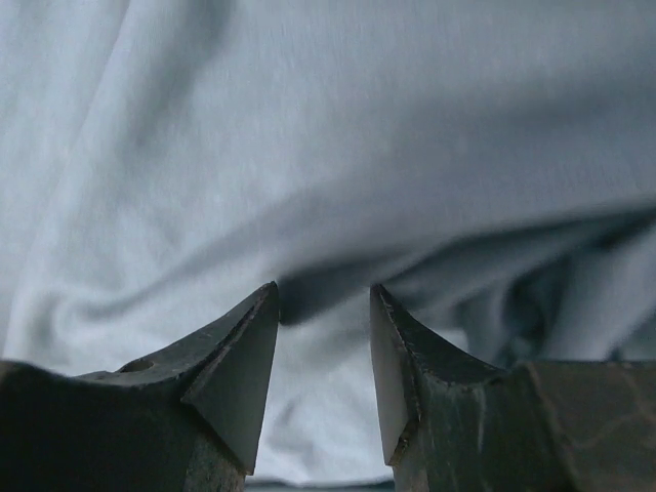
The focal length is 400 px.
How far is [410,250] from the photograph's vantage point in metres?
0.135

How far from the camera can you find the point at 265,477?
250mm

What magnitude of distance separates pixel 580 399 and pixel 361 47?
0.344ft

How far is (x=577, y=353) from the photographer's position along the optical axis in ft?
0.436

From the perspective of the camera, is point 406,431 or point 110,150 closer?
point 406,431

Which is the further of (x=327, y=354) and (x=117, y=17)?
(x=327, y=354)

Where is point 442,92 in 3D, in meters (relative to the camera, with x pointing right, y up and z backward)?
(0.030, 0.042, -0.112)

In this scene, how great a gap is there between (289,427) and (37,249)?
0.150 m

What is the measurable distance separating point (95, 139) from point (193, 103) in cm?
4.1

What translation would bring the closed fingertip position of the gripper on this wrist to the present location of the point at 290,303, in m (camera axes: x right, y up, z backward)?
(-0.013, -0.006, -0.013)

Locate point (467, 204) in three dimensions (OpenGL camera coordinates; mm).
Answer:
(40, 12, -122)

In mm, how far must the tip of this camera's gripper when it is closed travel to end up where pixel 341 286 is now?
8

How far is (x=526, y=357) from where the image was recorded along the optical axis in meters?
0.142

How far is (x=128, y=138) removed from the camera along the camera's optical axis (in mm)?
137

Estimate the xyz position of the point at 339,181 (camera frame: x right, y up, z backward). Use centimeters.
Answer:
(0.1, 2.0, -13.2)

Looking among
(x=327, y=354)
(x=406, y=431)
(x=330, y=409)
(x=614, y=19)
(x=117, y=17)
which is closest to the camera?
(x=406, y=431)

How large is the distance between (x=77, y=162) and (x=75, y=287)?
6.3 cm

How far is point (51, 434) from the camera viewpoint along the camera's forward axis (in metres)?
0.039

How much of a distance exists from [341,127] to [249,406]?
0.276ft

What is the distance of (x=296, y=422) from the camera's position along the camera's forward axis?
21.1 centimetres

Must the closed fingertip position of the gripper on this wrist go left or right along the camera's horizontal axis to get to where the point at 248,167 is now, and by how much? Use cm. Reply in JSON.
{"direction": "left", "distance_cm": 2.5}

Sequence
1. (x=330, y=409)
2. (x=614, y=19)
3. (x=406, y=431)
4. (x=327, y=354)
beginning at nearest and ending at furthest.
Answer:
(x=406, y=431) < (x=614, y=19) < (x=327, y=354) < (x=330, y=409)

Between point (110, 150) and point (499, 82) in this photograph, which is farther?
point (110, 150)

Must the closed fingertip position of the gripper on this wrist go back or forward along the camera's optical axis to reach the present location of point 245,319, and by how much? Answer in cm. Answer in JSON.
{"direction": "back", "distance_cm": 4.2}

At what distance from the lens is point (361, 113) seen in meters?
0.120

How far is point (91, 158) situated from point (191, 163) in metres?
0.039

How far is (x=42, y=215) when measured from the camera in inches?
6.79
